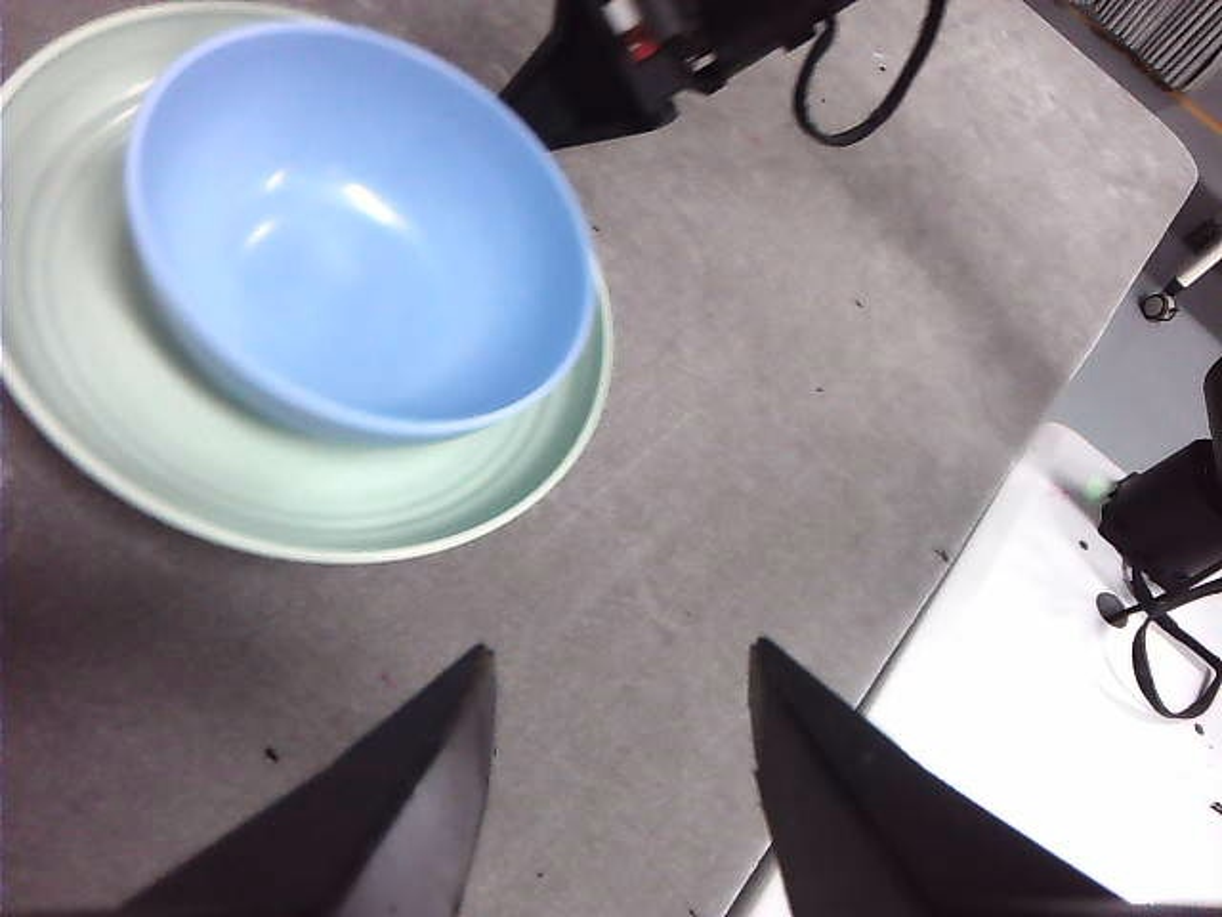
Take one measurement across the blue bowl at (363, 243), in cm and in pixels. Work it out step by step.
Actual size: about 15.2 cm
Edge pixels: (132, 231), (585, 231)
Size in the image = 585 - 132 = 453 px
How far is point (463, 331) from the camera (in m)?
0.341
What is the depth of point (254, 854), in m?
0.074
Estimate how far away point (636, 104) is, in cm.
35.0
